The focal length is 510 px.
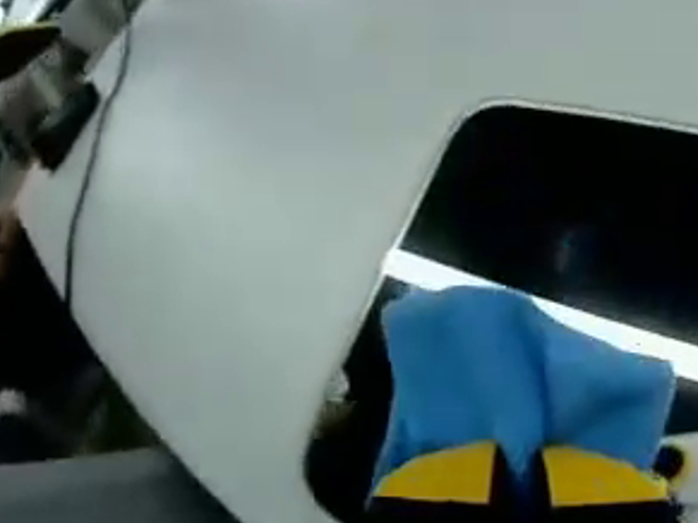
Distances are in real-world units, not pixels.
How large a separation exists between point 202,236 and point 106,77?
1.180 feet

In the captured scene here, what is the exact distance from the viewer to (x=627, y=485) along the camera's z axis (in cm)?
7.9

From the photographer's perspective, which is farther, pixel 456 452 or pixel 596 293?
pixel 596 293

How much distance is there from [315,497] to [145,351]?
0.434 feet

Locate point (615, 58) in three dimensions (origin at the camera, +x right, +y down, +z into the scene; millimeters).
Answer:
(99, -78, 162)

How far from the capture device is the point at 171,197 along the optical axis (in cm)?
28.6

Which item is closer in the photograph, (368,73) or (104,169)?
(368,73)

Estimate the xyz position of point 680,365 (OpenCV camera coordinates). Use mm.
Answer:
(84, 30, 109)

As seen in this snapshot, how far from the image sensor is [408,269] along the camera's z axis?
0.558 ft

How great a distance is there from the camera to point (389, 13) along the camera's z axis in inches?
9.79

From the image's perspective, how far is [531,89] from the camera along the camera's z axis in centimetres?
17.7

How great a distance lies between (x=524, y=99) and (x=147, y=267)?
215 mm

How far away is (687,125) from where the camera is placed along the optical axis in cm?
13.2

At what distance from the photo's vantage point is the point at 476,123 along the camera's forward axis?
0.179 m

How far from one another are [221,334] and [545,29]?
191 millimetres

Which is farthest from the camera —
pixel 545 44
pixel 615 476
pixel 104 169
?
pixel 104 169

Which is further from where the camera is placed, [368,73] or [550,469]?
[368,73]

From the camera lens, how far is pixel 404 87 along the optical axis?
0.215 meters

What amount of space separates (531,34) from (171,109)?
0.258 m

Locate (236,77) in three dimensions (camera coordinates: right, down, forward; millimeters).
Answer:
(-77, -113, 305)

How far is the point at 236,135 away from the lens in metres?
0.273

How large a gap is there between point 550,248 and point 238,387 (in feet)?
0.432

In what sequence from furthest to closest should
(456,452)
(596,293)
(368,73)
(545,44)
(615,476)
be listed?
(368,73) > (545,44) > (596,293) > (456,452) > (615,476)
